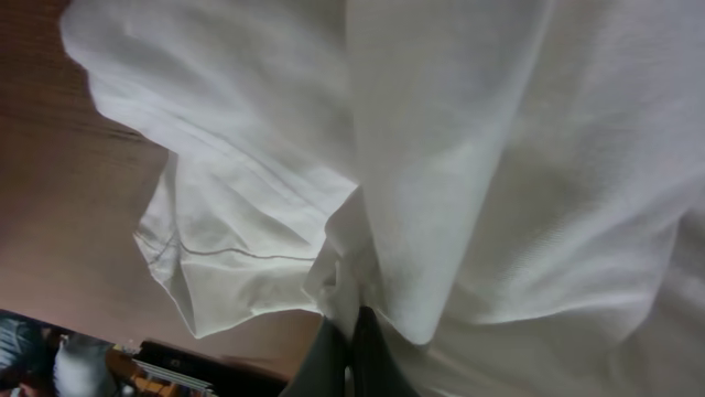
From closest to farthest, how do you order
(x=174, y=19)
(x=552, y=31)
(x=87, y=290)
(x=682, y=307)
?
(x=552, y=31) < (x=174, y=19) < (x=682, y=307) < (x=87, y=290)

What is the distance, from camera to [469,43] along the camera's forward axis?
0.080m

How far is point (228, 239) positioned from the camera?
0.172 metres

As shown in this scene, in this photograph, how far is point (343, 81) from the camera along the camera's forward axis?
0.326 ft

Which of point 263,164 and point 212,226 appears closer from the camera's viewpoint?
point 263,164

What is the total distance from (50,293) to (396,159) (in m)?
0.427

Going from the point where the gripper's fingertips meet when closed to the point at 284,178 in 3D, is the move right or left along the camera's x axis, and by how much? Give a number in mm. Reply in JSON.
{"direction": "left", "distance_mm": 24}

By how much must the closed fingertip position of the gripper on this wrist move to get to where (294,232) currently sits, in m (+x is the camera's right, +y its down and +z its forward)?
(-0.024, -0.020, 0.056)

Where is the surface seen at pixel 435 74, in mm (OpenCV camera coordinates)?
(20, -30, 87)

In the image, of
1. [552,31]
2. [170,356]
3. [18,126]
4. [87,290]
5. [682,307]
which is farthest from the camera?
[170,356]

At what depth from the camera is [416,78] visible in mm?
89

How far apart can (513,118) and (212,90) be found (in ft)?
0.291

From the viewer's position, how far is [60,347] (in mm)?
1384

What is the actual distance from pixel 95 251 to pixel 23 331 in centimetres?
159.4

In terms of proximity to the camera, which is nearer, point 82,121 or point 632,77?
point 632,77

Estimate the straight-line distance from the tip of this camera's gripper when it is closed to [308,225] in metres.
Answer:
0.056

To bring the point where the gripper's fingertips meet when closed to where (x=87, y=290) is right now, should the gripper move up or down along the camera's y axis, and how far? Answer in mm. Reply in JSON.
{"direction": "down", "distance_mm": 49}

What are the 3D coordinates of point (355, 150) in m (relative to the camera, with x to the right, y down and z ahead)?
(0.000, -0.015, 0.112)

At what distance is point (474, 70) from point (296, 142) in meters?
0.058

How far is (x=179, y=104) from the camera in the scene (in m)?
0.117

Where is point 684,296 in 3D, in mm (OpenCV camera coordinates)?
(114, 33, 122)

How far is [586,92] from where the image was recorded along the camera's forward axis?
85 millimetres

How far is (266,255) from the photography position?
174mm

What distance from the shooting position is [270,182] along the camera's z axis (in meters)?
0.129

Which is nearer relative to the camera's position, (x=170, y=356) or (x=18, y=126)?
(x=18, y=126)

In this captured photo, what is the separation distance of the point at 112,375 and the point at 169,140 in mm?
1772

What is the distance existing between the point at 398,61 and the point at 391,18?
10mm
